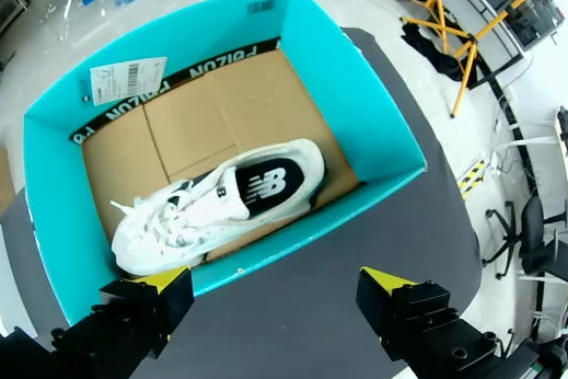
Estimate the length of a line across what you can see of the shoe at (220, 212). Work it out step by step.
Physical span ≈ 7.4 cm
Opposite edges: (205, 173), (231, 240)
Span in pixels = √((231 − 205)² + (240 − 173)²) = 72 px
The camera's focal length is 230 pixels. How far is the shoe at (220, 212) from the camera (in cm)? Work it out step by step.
Distance from the camera = focal length × physical span / span in pixels = 230 × 7.4 / 72 = 23.6 cm
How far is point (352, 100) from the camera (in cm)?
25.7
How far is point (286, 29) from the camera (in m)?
0.30
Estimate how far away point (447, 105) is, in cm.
133.9
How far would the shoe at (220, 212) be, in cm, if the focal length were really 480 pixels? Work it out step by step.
Distance from the camera = focal length × physical span / span in pixels = 480 × 7.4 / 72 = 49.3 cm
